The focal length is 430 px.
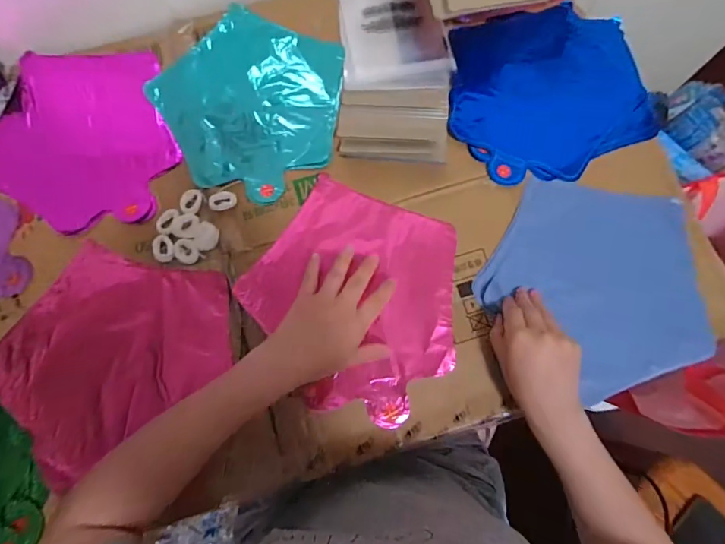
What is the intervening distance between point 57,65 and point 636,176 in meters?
0.726

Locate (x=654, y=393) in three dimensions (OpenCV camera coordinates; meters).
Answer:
(0.486, 0.201, 0.722)

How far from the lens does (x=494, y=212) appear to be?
487mm

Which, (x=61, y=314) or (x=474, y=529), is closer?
(x=474, y=529)

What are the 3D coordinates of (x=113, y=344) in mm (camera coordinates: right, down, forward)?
(-260, 76, 454)

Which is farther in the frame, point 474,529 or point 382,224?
point 382,224

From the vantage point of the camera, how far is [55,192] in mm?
494

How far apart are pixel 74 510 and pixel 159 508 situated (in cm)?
6.0

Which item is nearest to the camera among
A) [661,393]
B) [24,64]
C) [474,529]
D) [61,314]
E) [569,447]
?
[474,529]

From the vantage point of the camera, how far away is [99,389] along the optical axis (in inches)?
17.39

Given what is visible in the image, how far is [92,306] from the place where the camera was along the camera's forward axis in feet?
1.512

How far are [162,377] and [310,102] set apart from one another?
356 mm

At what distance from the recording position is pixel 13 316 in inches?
18.05

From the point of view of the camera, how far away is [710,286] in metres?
0.479

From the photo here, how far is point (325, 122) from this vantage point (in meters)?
0.521

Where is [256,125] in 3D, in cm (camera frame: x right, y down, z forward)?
(-12.6, -17.4, 51.7)

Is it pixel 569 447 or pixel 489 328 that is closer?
pixel 569 447

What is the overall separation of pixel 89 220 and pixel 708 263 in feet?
2.274

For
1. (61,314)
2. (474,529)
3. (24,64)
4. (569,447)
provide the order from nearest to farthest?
(474,529) < (569,447) < (61,314) < (24,64)

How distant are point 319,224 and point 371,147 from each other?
11.4 centimetres

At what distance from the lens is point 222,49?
54.4 centimetres

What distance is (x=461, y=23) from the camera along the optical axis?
546 mm

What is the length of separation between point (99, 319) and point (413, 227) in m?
0.348
